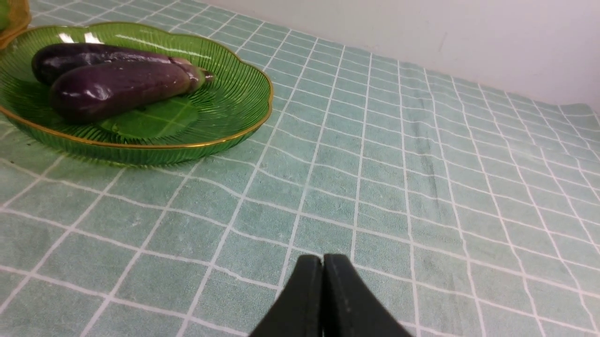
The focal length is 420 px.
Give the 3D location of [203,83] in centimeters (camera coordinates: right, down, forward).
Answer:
(-11.5, -10.0, 46.0)

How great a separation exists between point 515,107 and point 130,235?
2.039 ft

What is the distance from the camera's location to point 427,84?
0.677 m

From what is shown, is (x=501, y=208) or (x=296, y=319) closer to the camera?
(x=296, y=319)

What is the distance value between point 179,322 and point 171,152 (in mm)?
129

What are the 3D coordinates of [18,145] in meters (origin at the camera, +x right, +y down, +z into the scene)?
(-0.228, -0.024, 0.334)

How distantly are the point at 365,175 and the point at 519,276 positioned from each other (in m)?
0.160

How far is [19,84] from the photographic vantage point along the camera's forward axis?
38.6 centimetres

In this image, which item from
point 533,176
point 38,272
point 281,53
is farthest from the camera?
point 281,53

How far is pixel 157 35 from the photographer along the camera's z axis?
485 millimetres

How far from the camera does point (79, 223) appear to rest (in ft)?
0.953

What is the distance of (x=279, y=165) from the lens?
39.9 cm

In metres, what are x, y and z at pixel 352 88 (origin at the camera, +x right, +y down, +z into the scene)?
(0.060, -0.123, 0.594)

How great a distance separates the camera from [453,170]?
0.471 metres

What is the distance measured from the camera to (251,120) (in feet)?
1.402

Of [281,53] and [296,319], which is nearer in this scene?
[296,319]

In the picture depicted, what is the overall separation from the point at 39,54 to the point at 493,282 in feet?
1.446

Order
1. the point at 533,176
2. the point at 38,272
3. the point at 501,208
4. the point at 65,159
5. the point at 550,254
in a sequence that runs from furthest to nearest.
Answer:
the point at 533,176 > the point at 501,208 > the point at 550,254 > the point at 65,159 > the point at 38,272

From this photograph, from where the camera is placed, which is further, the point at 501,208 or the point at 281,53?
the point at 281,53

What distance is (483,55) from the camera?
720 millimetres

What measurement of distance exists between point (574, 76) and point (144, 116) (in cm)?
68.5

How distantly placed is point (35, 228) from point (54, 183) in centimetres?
4.6

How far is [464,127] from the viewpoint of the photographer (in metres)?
0.575
